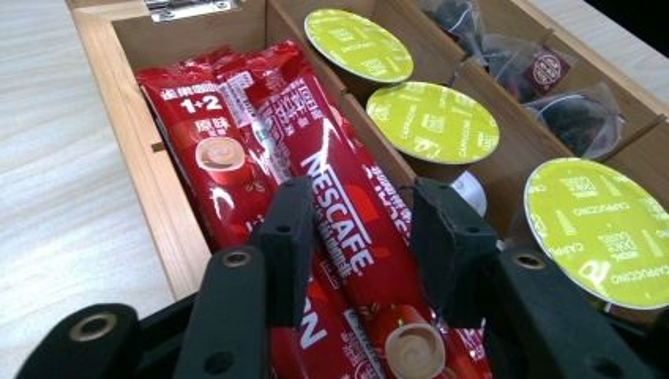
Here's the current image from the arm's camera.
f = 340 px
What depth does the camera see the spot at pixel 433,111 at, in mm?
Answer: 138 mm
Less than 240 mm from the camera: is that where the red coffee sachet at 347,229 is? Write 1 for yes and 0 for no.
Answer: 1
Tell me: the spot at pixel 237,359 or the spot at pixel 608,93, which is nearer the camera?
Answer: the spot at pixel 237,359
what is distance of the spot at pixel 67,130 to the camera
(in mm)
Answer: 190 mm
